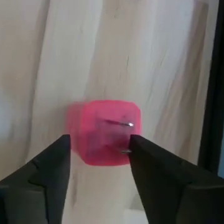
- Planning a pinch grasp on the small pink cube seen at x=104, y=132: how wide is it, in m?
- 0.034 m
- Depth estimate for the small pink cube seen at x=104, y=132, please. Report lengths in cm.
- 10.3 cm
